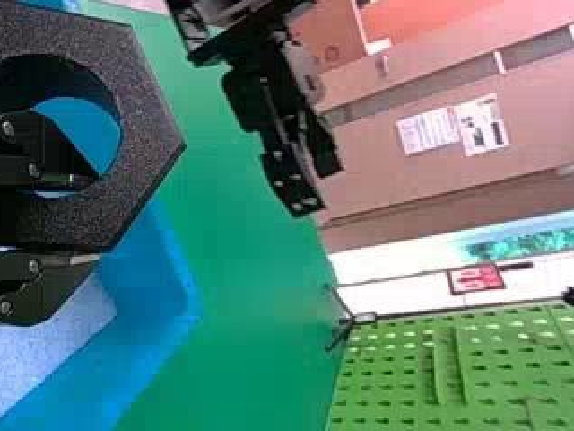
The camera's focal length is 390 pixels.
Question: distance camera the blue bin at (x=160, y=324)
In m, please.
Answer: About 0.340 m.

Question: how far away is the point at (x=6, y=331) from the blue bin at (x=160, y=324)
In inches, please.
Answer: About 4.7 in.

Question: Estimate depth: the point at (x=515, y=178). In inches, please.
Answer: About 88.5 in.

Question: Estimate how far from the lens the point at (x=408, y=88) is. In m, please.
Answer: About 2.458 m.

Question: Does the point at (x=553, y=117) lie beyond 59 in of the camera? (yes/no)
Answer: Yes.

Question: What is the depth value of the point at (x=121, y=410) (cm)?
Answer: About 26.1 cm.

